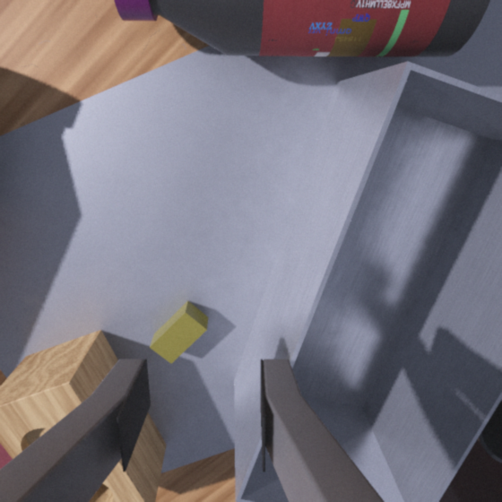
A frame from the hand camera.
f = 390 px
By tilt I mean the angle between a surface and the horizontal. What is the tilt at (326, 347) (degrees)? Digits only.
0
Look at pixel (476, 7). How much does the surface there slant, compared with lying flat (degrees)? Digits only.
30
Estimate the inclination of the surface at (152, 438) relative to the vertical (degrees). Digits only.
0
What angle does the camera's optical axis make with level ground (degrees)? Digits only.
70
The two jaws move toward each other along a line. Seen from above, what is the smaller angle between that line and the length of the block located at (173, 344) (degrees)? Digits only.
45
